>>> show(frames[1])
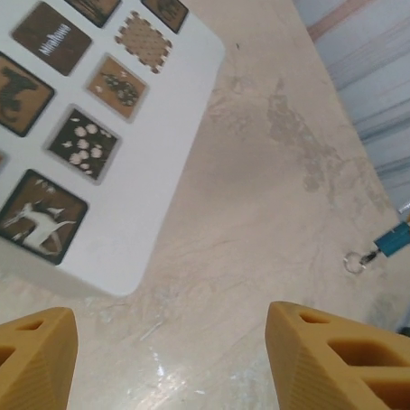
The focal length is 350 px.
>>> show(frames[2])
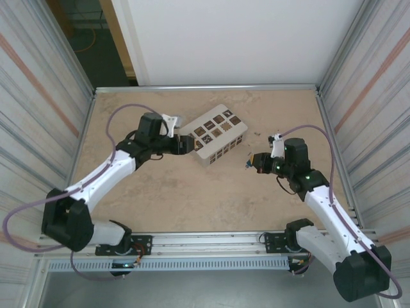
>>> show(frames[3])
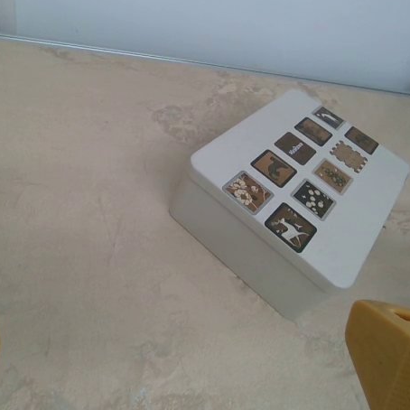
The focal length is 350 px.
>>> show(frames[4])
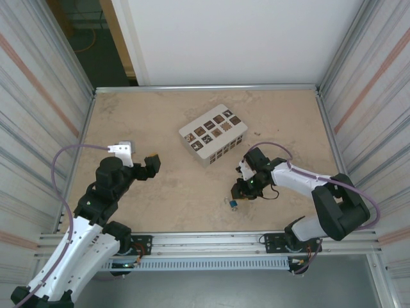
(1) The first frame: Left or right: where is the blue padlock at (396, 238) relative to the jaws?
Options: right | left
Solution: right
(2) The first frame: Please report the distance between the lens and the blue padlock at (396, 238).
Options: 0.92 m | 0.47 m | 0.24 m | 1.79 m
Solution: 0.24 m
